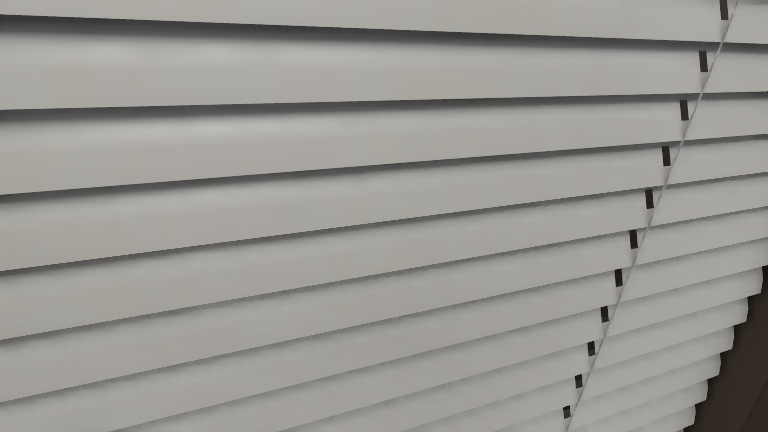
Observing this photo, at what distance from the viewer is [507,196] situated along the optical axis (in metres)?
0.30

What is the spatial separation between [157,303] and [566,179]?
0.611ft

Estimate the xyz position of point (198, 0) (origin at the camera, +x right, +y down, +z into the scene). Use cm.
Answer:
(-5.2, -6.0, 19.7)

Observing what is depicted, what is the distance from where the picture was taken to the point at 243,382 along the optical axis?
0.28m

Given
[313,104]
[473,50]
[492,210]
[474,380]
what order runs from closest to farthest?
[313,104] → [473,50] → [492,210] → [474,380]

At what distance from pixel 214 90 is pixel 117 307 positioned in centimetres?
8.0

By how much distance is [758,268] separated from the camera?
19.09 inches

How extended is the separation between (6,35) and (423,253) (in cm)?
17.3

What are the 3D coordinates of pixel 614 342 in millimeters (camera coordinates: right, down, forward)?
(140, 77, 426)

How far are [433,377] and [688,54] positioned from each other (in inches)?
7.68

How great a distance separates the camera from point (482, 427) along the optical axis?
0.39 m

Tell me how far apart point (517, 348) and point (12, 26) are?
0.908 feet

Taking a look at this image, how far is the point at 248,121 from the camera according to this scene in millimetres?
229

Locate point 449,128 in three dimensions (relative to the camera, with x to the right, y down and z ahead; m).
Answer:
(0.025, -0.034, 0.271)

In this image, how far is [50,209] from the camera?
209 mm

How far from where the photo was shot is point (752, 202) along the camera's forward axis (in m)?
0.42

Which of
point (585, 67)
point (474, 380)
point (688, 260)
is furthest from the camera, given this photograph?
point (688, 260)

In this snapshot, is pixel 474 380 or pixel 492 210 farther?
pixel 474 380

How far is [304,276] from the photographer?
0.875ft

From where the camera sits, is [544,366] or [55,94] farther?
[544,366]

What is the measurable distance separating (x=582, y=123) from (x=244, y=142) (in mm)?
157

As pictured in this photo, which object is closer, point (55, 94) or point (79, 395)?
point (55, 94)

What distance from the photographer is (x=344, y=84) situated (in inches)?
9.24
